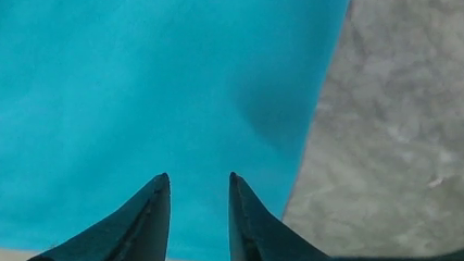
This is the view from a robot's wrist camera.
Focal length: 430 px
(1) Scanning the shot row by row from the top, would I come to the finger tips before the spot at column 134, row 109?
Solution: Nope.
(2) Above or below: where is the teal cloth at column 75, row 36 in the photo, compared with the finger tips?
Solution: In the photo, the teal cloth at column 75, row 36 is above the finger tips.
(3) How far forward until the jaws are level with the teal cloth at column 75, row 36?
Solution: 64 millimetres ahead.
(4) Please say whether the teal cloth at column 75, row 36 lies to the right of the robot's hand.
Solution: Nope
